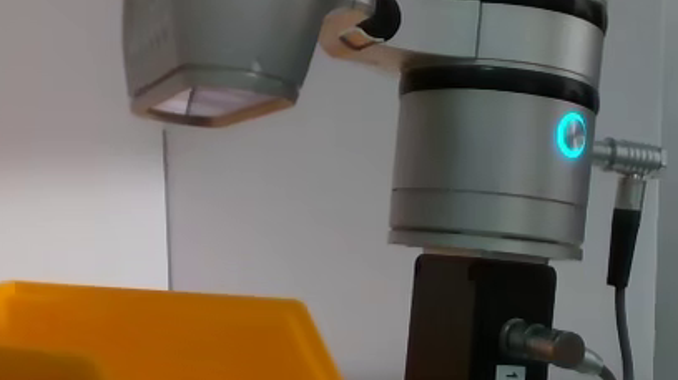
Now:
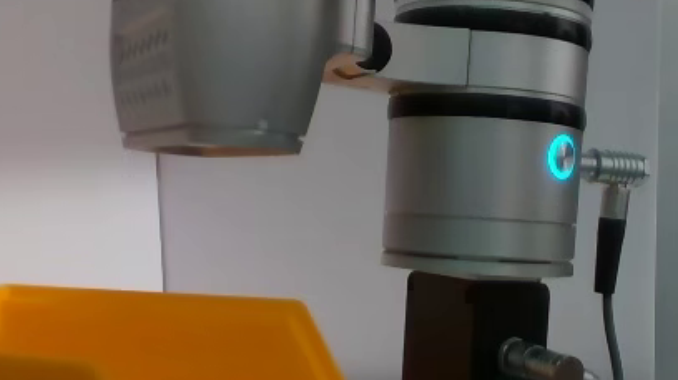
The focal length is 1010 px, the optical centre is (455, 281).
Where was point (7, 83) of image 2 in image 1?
[18, 84]
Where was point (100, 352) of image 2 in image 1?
[103, 349]
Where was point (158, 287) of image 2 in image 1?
[163, 286]
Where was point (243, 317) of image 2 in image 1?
[243, 316]
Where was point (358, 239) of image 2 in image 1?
[361, 244]
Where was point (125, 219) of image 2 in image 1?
[132, 220]
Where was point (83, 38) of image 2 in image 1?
[94, 41]
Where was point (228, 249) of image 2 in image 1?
[233, 252]
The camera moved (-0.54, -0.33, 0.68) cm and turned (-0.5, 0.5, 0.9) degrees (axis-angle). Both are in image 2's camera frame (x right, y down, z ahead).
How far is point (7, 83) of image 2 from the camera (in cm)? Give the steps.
Same point in image 1: (18, 84)
Lens distortion: small
With the camera's turn undone = (18, 84) rotated by (0.5, -0.5, -0.9) degrees = (4, 81)
Parallax in x = 4 − 7 = -3 px, too small to triangulate
Depth by eye ≈ 64.2 cm
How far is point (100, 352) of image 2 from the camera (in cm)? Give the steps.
Same point in image 1: (103, 349)
Lens distortion: small
With the camera's turn undone = (103, 349) rotated by (0.5, -0.5, -0.9) degrees = (94, 346)
Parallax in x = 94 − 100 = -6 px, too small to triangulate
Depth by eye ≈ 50.3 cm
